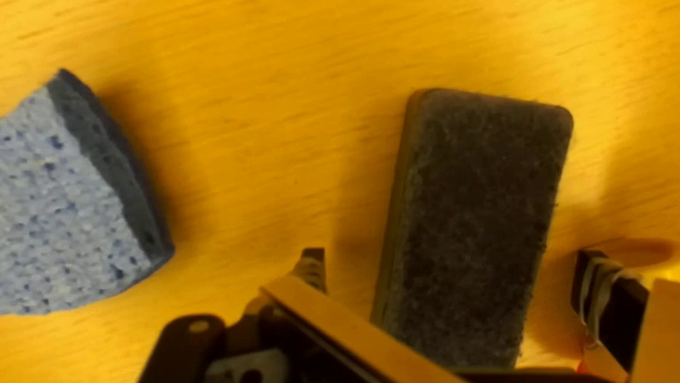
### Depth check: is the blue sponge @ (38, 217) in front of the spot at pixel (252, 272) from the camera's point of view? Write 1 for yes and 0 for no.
1

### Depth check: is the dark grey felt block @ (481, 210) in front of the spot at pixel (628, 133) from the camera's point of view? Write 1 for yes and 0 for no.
1

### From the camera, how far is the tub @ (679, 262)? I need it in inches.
It's 6.0 inches away.

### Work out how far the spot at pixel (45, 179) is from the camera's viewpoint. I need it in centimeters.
I'd say 14.3 centimeters.

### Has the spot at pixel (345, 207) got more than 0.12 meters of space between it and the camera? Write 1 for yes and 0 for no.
1

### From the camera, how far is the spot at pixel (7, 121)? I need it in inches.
Maybe 5.3 inches.

